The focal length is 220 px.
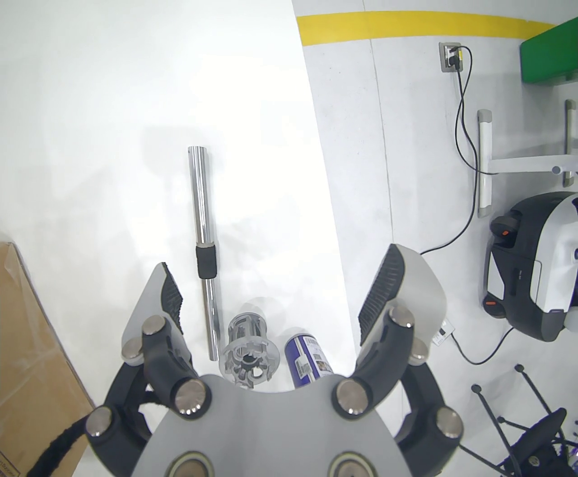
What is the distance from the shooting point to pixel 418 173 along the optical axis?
36.98 inches

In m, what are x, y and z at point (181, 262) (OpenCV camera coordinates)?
(-0.106, 0.025, 0.226)

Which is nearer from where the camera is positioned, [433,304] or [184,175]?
[433,304]

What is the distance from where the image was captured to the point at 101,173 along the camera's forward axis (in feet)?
0.625

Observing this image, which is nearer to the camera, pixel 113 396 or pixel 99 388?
pixel 113 396

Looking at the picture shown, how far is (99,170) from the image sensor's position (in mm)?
189

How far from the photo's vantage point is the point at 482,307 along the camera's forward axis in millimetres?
1117

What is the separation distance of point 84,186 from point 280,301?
227 millimetres

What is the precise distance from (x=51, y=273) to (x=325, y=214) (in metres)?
0.284

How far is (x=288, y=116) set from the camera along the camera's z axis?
21.1 centimetres

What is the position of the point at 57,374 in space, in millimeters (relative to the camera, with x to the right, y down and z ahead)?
(-237, 141, 212)

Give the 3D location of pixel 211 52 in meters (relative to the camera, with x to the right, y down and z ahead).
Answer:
(-0.063, -0.166, 0.182)

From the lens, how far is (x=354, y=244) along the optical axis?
94.9 centimetres

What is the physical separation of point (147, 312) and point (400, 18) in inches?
50.38

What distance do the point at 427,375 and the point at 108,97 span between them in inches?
11.13

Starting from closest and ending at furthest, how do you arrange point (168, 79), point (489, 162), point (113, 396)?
point (113, 396) < point (168, 79) < point (489, 162)

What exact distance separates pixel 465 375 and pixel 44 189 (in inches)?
71.16

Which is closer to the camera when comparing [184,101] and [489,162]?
[184,101]

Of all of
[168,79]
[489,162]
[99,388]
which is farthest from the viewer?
[489,162]

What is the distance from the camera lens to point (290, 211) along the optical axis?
237 millimetres

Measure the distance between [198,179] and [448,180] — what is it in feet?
3.826

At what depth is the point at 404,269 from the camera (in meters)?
0.086

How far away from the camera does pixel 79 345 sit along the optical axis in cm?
22.6
